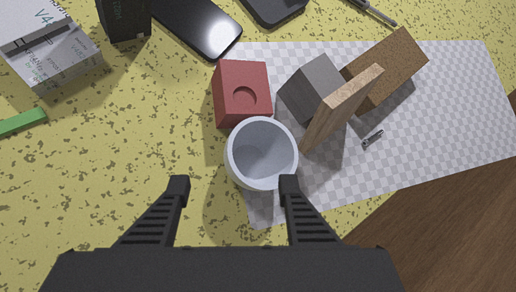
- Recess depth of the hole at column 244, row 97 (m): 0.004
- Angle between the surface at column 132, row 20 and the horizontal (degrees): 90
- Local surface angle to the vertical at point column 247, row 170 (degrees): 90
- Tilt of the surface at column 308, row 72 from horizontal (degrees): 0
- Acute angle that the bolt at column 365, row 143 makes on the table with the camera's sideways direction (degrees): 33
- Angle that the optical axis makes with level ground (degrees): 65
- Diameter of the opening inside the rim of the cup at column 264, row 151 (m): 0.066
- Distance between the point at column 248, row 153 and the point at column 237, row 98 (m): 0.067
